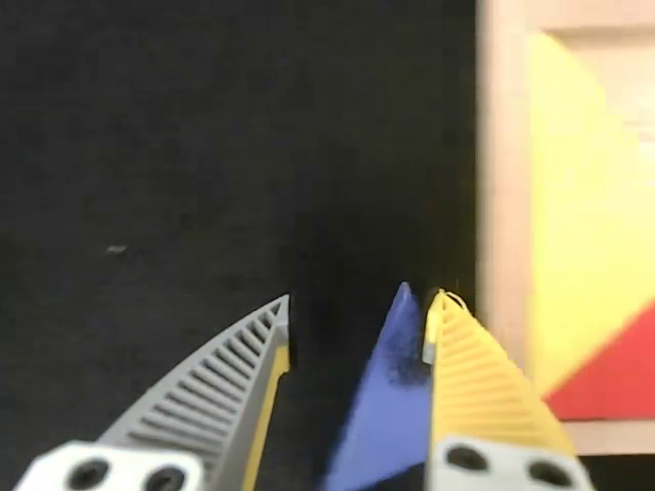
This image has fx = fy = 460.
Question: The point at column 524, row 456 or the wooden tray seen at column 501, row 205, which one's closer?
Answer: point at column 524, row 456

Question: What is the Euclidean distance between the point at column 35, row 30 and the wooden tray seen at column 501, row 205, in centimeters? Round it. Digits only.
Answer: 13

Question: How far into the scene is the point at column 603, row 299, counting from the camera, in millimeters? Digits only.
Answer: 129

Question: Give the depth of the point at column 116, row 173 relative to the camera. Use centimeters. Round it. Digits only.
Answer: 12

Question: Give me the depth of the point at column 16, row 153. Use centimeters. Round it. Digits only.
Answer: 12

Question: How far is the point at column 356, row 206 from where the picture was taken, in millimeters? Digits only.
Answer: 124

